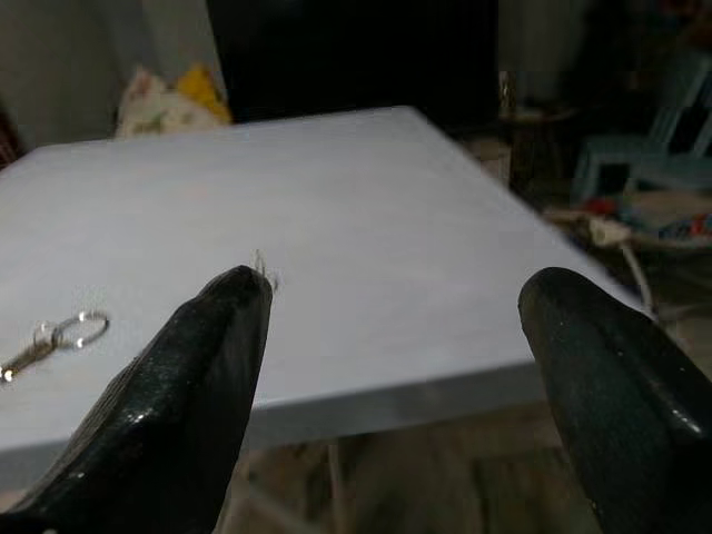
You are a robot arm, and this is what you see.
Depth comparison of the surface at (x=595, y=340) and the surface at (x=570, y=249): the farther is the surface at (x=570, y=249).
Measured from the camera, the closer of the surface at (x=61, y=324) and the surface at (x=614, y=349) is the surface at (x=614, y=349).
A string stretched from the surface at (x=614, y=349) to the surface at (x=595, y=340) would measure 0.4cm.
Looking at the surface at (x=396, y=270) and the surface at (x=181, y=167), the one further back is the surface at (x=181, y=167).
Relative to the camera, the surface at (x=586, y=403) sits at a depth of 7.4cm.
